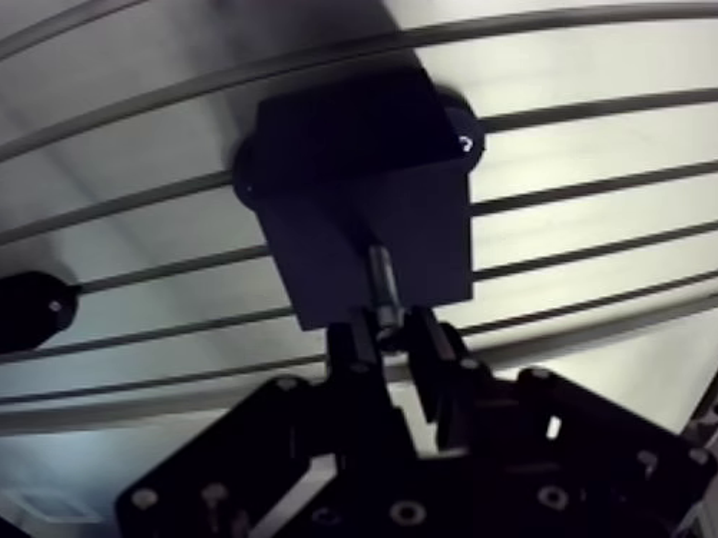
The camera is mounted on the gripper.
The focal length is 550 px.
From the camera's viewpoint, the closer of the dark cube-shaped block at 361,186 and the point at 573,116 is the dark cube-shaped block at 361,186.
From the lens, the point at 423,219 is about 20 cm away.
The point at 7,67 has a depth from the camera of 20 cm.
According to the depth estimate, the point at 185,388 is 38 cm from the camera.
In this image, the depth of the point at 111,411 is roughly 39 cm.
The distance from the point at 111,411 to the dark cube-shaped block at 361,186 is 31 cm.
